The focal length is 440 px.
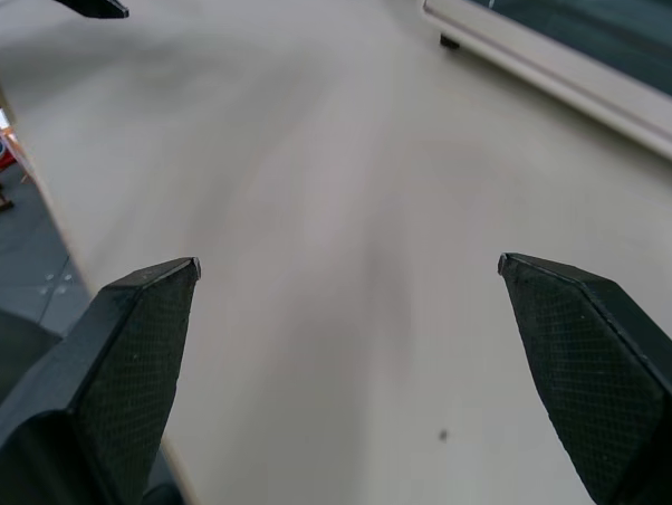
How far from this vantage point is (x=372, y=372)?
180mm

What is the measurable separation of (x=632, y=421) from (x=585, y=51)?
0.29m

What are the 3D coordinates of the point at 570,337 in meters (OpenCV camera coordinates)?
(0.040, 0.015, 0.076)

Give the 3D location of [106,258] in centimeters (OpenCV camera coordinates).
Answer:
(-11.5, 0.3, 21.9)

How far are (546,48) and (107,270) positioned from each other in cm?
30.1

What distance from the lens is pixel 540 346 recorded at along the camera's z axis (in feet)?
0.28

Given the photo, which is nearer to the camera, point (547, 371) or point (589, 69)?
point (547, 371)

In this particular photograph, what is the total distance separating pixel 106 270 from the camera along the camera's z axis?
8.42 inches

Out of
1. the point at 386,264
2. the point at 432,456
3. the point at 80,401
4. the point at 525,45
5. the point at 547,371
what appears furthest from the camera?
the point at 525,45

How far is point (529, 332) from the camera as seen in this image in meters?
0.09

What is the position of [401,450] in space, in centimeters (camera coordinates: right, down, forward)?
(2.3, 7.0, 15.7)

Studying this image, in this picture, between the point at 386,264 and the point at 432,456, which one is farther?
the point at 386,264

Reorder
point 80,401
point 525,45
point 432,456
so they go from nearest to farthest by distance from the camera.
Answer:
point 80,401, point 432,456, point 525,45

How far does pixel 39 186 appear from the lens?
258 millimetres

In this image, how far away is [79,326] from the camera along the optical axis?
0.222ft

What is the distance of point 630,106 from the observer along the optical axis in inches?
10.62

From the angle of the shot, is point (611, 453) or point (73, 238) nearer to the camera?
point (611, 453)

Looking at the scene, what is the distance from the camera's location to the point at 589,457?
7.0 centimetres

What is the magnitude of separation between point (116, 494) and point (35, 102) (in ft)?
1.09

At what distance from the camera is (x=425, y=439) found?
159 mm

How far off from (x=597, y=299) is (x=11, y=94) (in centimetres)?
38.3

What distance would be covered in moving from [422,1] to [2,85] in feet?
1.05

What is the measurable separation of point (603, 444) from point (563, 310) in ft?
0.07
